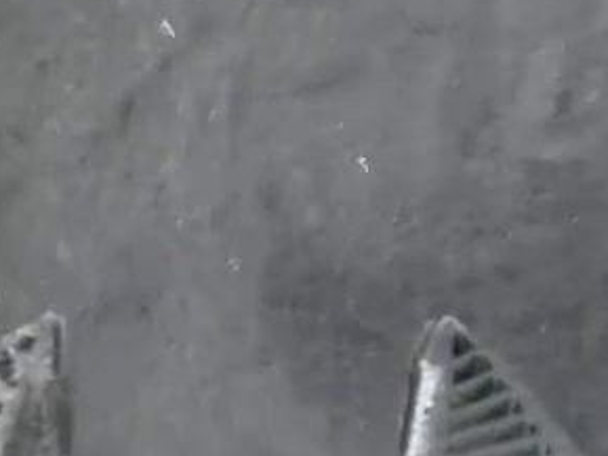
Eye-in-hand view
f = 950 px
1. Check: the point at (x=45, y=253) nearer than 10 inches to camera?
Yes
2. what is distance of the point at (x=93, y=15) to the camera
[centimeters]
15.4 centimeters
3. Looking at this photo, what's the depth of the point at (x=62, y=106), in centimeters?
15.4 centimeters
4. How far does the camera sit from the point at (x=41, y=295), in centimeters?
15.4 centimeters
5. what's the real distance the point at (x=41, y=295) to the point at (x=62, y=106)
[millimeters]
32 millimeters
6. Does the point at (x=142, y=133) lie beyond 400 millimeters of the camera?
No
